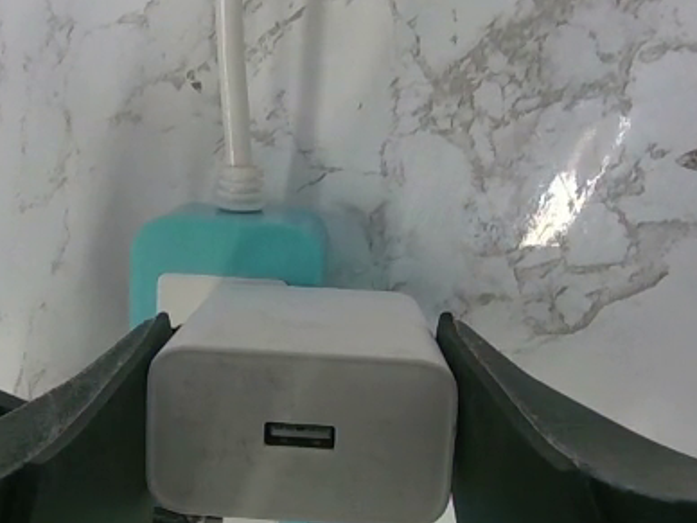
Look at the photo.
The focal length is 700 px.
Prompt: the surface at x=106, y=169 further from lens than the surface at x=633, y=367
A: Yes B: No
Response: A: Yes

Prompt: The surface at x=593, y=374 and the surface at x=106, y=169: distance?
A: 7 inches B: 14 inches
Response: A: 7 inches

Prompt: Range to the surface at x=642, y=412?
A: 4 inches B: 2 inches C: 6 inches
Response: C: 6 inches

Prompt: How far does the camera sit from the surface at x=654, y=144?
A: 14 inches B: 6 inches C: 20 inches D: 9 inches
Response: B: 6 inches

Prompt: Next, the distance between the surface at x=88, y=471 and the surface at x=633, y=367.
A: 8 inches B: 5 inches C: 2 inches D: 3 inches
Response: B: 5 inches

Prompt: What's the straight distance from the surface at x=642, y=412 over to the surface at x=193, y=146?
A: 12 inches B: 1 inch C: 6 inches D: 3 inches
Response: C: 6 inches

